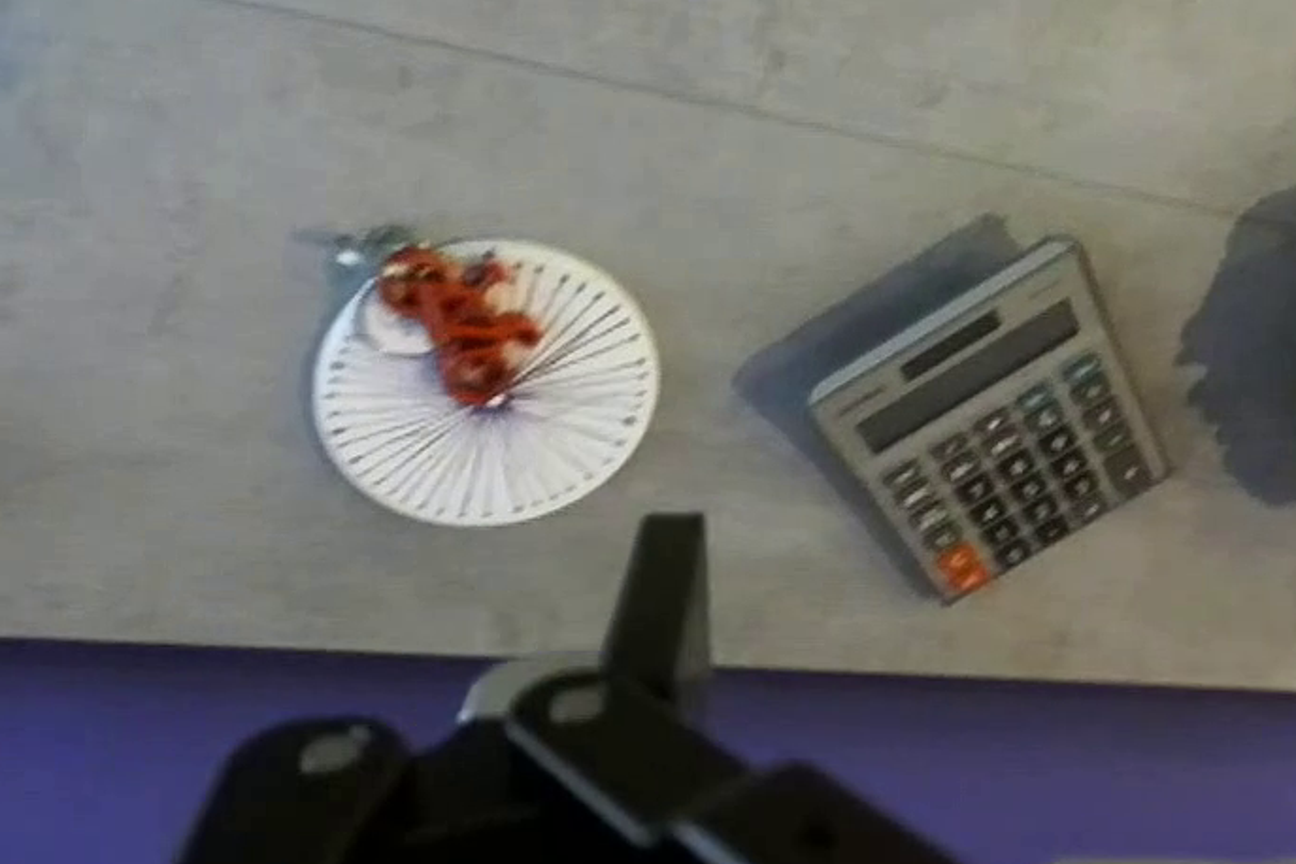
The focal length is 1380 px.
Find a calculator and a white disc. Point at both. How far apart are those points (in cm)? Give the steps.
Calculator: at (998, 425), depth: about 48.5 cm
White disc: at (544, 444), depth: about 44.8 cm
Gap in the image plane: about 15.2 cm
Depth gap = 48.5 - 44.8 = 3.7 cm
Straight-line distance = sqrt(gap in the image plane^2 + depth gap^2) = sqrt(15.2^2 + 3.7^2) = 15.6 cm
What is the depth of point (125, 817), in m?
0.44
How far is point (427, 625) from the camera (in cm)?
48.8
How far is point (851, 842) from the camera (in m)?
0.09
